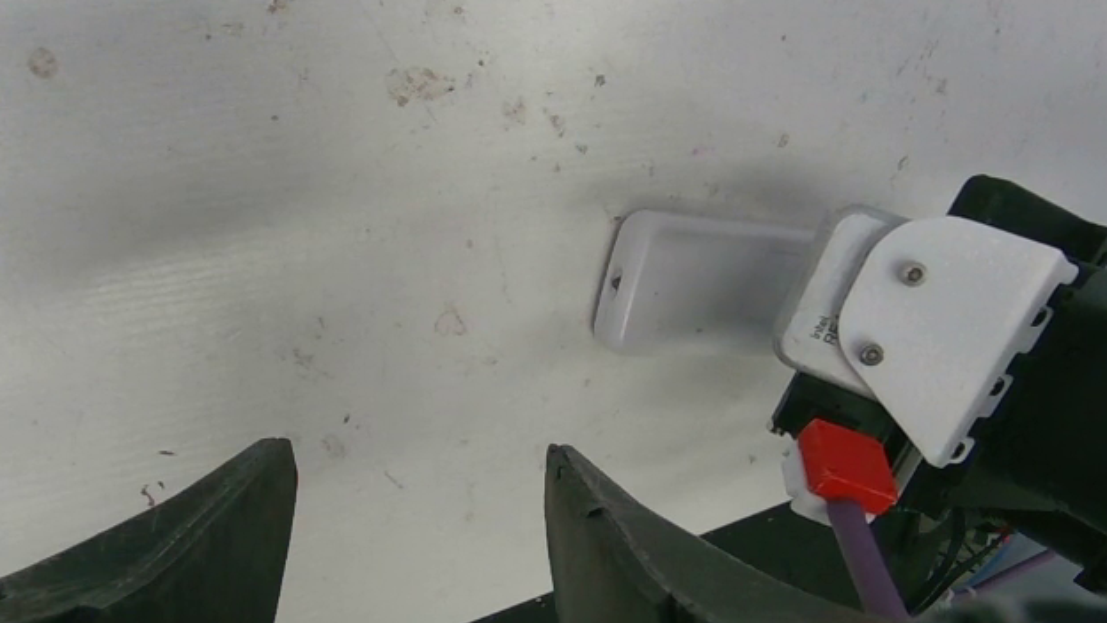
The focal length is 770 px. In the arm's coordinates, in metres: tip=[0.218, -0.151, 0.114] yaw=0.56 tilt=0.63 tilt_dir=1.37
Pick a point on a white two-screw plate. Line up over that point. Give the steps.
White two-screw plate: at (948, 332)
Where the gripper would land: (276, 287)
Error right in the picture ≈ 0.119 m
Error up in the picture ≈ 0.013 m, after correcting for the viewing angle (in raw pixels, the point is below the landing spot)
Picture right, in the arm's axes = (cos(yaw), sin(yaw)) = (cos(0.56), sin(0.56)) = (0.847, 0.531)
Picture up, in the arm's axes = (-sin(yaw), cos(yaw)) = (-0.531, 0.847)
Move = error right * picture right + error up * picture up = 0.119 * (0.847, 0.531) + 0.013 * (-0.531, 0.847) = (0.094, 0.074) m
New position = tip + move = (0.218, -0.151) + (0.094, 0.074) = (0.312, -0.077) m
Distance to move = sqrt(0.094^2 + 0.074^2) = 0.120 m
Lined up before moving (within 0.02 m)? 0.120 >= 0.02, so no
